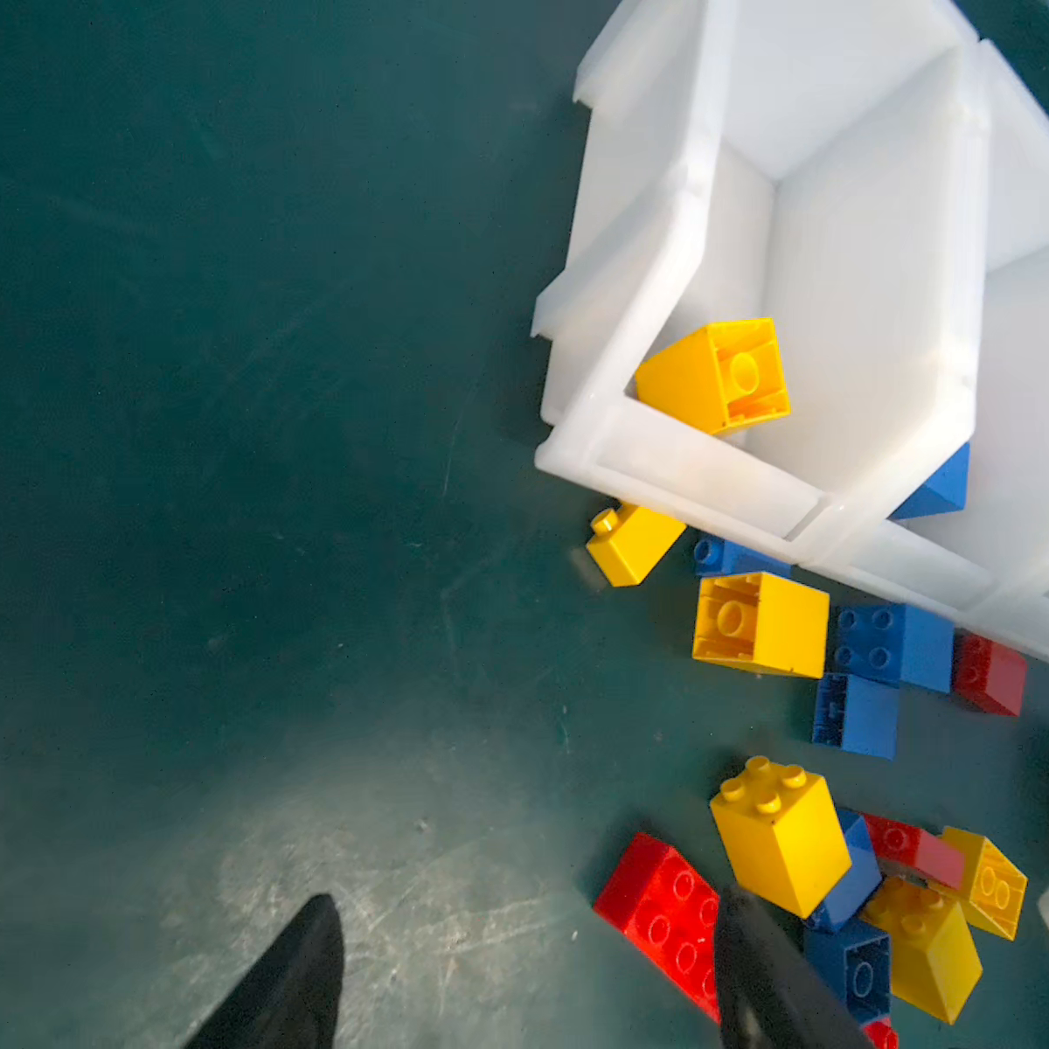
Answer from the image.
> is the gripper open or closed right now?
it's open, with a wide gap between its two dark fingers.
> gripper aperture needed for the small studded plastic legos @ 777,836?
4.3 cm
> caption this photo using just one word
blocks
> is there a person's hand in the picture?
no, there's no person's hand in view.
